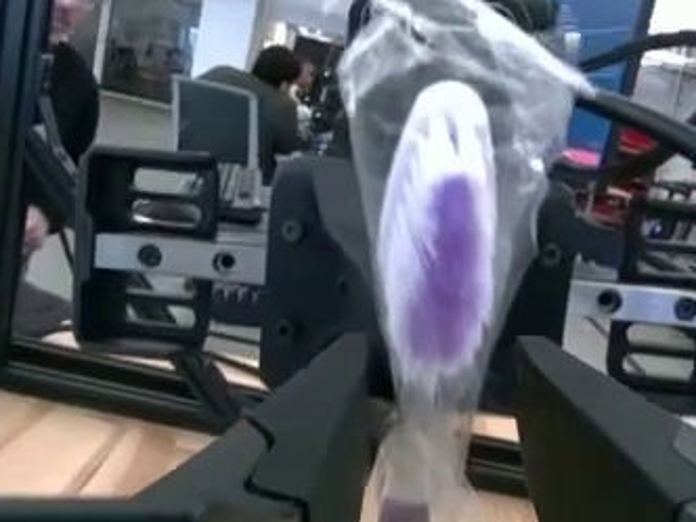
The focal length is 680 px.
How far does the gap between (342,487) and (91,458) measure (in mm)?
537

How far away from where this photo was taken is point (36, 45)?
0.560 m

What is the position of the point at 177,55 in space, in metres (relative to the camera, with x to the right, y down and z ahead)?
(-1.279, -1.548, 5.154)

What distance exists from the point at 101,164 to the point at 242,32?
519.1cm

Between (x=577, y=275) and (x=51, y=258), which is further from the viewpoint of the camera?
(x=51, y=258)

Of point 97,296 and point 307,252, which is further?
point 97,296

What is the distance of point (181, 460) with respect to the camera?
0.582 meters

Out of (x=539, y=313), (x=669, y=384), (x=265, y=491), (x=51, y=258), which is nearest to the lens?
(x=265, y=491)

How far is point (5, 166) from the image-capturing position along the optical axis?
581mm

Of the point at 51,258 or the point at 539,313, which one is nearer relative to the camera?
the point at 539,313

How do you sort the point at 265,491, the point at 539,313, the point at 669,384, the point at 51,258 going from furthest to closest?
the point at 51,258, the point at 669,384, the point at 539,313, the point at 265,491

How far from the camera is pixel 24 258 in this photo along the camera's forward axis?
2.048 feet

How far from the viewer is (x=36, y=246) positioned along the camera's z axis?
64.0 centimetres

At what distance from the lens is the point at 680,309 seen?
0.178m

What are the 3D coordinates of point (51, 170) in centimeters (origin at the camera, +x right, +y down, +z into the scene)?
(-24.9, -7.6, 58.3)

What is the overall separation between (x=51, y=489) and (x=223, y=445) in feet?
1.664

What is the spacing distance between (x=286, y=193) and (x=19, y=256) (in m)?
0.512

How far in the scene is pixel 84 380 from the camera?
646mm

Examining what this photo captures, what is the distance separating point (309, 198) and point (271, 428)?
100mm

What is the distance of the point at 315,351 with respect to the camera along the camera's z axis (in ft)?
0.563

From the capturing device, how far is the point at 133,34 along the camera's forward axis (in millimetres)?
5182

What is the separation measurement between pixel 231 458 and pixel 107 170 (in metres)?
0.140

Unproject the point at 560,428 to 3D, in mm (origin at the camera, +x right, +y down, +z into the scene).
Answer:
(26, 20, 82)
